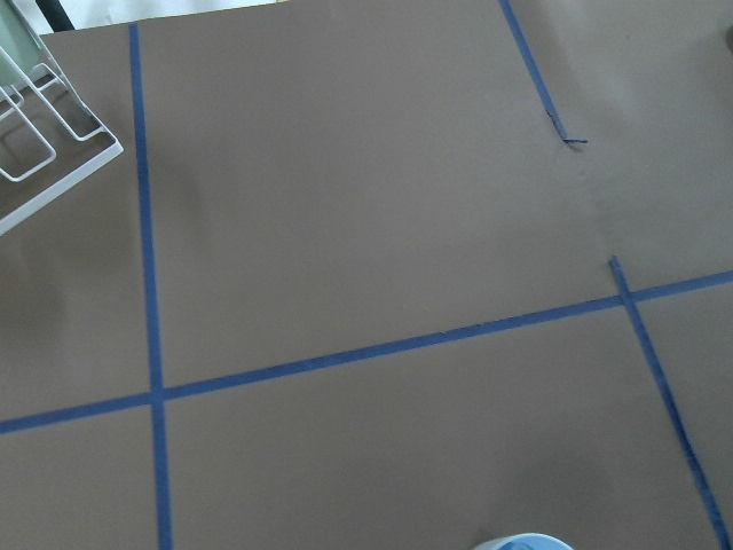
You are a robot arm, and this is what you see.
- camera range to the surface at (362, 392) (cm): 42.7
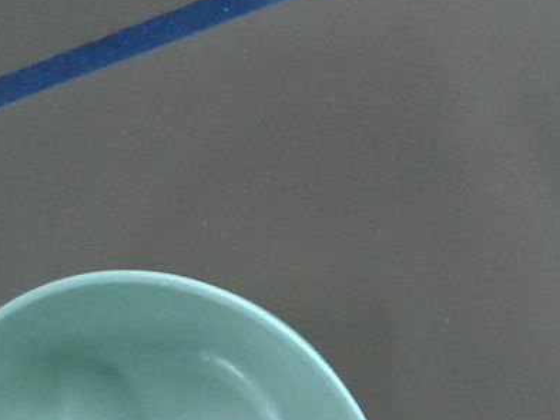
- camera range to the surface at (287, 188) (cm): 21.7
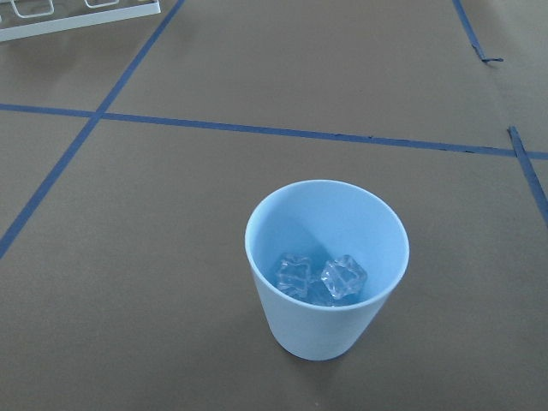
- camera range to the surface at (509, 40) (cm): 50.9
